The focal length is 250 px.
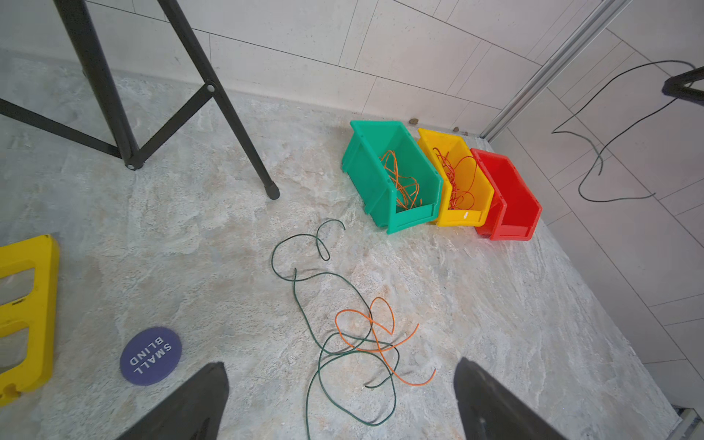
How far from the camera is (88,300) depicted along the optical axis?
23.5 centimetres

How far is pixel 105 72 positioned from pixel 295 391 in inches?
13.31

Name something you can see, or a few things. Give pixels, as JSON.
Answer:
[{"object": "orange cable", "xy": [380, 327]}]

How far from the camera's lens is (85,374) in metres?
0.210

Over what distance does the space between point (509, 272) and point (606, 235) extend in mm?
299

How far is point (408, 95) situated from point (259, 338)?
0.595m

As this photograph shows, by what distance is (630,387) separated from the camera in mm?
450

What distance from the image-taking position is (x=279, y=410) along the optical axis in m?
0.247

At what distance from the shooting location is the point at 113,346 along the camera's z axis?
0.225 metres

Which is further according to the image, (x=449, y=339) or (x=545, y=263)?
(x=545, y=263)

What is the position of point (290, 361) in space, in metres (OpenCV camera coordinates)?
(-0.057, 0.135, 0.272)

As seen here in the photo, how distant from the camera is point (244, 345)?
0.263m

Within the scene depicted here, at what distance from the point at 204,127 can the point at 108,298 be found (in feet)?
0.859

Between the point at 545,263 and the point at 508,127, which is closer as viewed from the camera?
the point at 545,263

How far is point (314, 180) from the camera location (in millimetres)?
419

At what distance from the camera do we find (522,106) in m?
0.701

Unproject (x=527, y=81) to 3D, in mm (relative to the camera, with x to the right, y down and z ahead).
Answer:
(496, -374, 657)

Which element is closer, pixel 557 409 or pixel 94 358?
pixel 94 358
